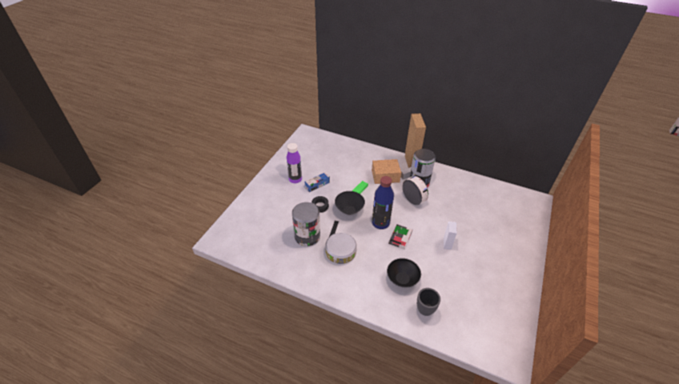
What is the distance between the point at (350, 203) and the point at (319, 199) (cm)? 9.6 centimetres
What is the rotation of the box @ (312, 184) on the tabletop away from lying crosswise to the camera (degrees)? 35 degrees
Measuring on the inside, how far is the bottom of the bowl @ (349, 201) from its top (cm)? 3.9 centimetres
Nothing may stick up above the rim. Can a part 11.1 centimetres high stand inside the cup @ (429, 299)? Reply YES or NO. NO
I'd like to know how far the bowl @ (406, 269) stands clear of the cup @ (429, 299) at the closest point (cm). 2.8 centimetres
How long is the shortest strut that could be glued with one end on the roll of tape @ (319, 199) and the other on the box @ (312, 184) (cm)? 4.2 centimetres
